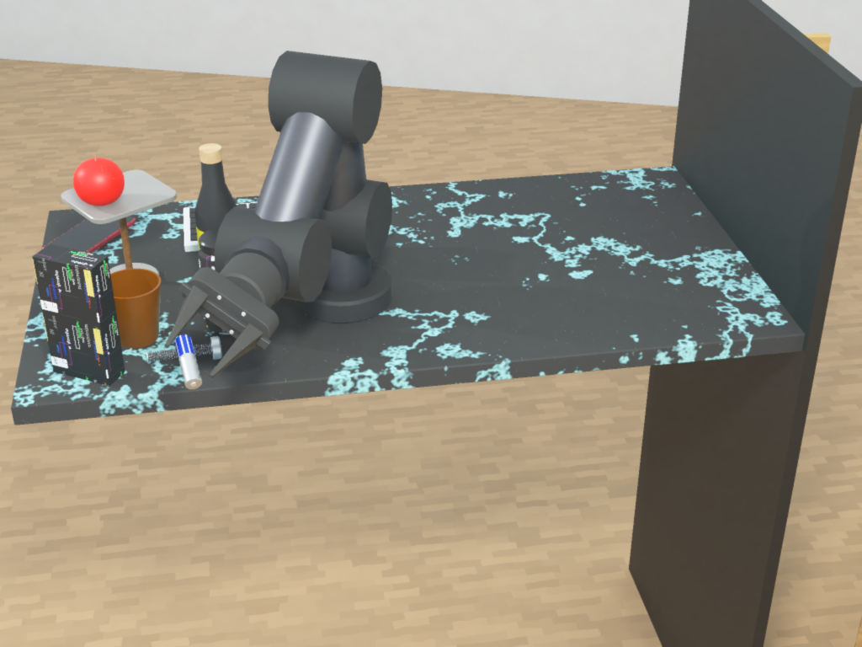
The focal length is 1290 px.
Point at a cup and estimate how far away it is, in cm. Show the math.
Position in the image: (137, 306)
Endpoints: (134, 268), (145, 345)
Apparent size = sqrt((145 - 134)**2 + (345 - 268)**2) = 78 px
Real size ~ 10.8 cm
Depth = focal length * real size / apparent size = 1290 * 10.8 / 78 = 178.6 cm
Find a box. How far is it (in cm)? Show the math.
Position in the image: (79, 313)
Endpoints: (68, 247), (88, 380)
Apparent size = sqrt((88 - 68)**2 + (380 - 247)**2) = 134 px
Real size ~ 18.0 cm
Depth = focal length * real size / apparent size = 1290 * 18.0 / 134 = 173.3 cm
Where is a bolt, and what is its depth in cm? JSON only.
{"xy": [199, 350], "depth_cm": 171.3}
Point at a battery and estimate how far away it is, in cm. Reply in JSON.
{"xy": [188, 361], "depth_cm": 140.4}
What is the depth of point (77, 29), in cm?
529.3
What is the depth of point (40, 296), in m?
1.637
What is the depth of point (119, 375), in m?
1.688
